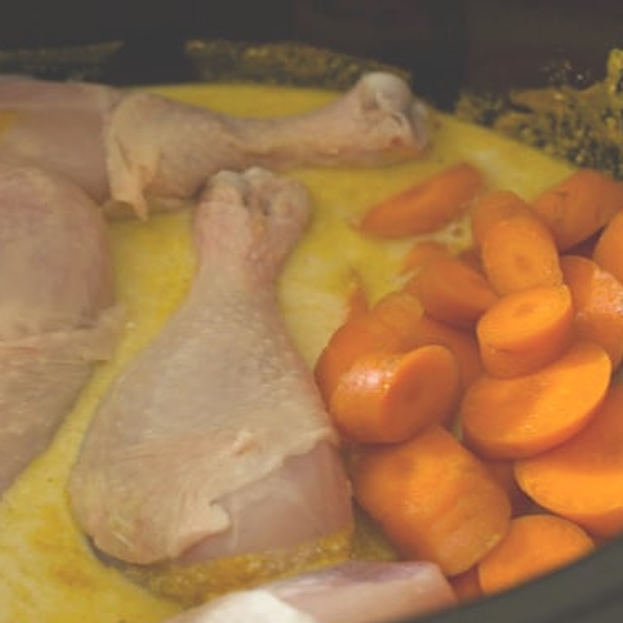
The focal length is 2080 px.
Query: Depth to the spot at [155, 264], please. Answer in a sentence.
Result: The spot at [155, 264] has a depth from the camera of 0.598 meters.
Query: From this vantage point, how far off is the spot at [468, 89]? Answer in a sentence.
Result: From where the picture was taken, the spot at [468, 89] is about 0.629 meters away.
Query: The raw meat at [219, 405] and the spot at [350, 67]: how much farther off is the second one? Answer in a sentence.
Result: From the viewpoint, the spot at [350, 67] is farther than the raw meat at [219, 405] by approximately 0.130 meters.
Query: Please compute the straight-line distance between the raw meat at [219, 405] and the spot at [155, 264]. Answer in a sentence.
Result: The straight-line distance between the raw meat at [219, 405] and the spot at [155, 264] is 0.092 meters.
Query: At what distance from the camera does the spot at [90, 144] appear? Answer in a sentence.
Result: The spot at [90, 144] lies at roughly 0.596 meters from the camera.
